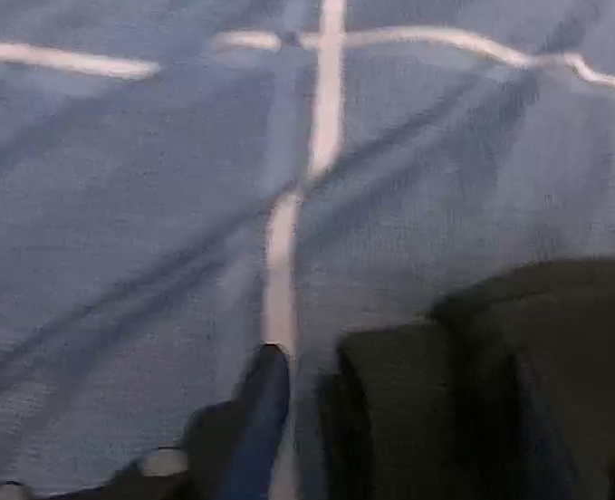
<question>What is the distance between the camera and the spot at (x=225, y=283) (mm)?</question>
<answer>Around 169 mm.</answer>
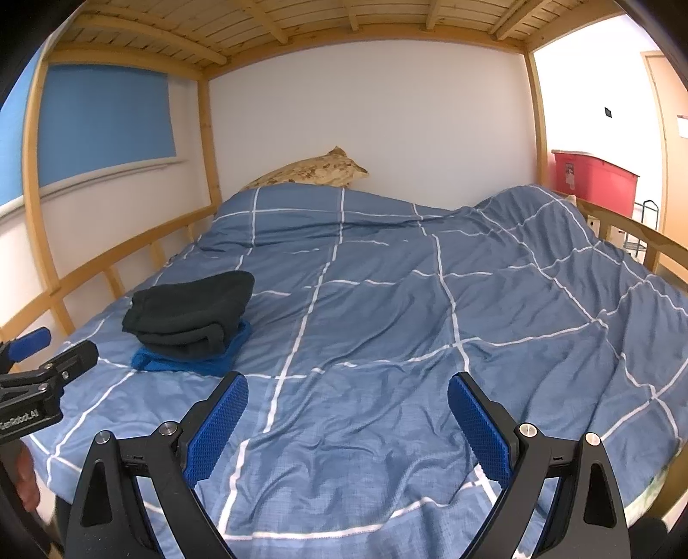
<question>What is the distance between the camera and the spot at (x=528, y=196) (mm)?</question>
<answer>Around 932 mm.</answer>
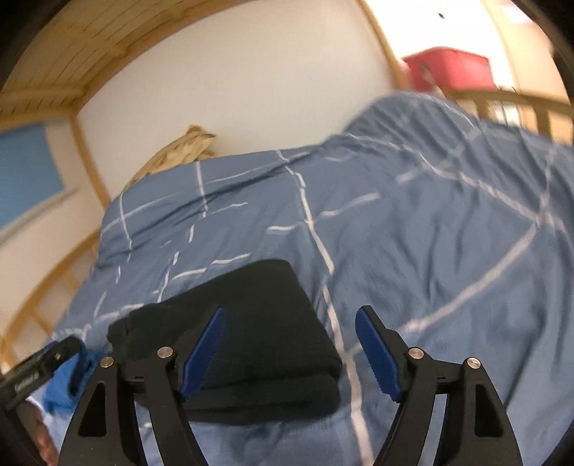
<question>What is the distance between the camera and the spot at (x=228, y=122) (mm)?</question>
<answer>Around 966 mm.</answer>
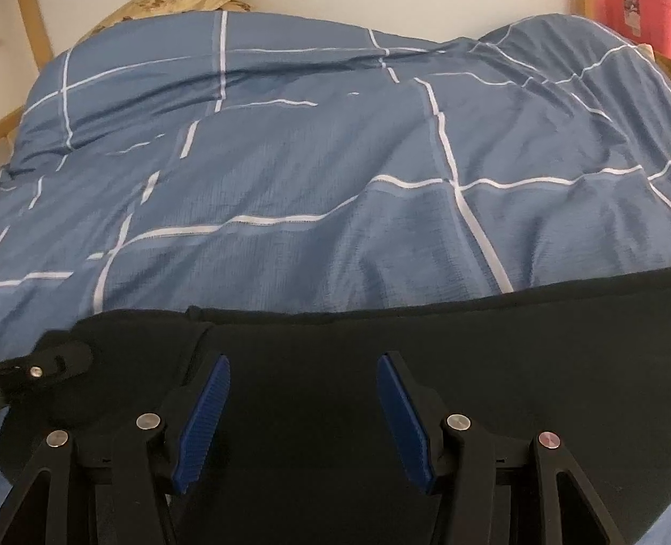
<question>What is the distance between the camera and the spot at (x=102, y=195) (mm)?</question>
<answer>Around 319 mm.</answer>
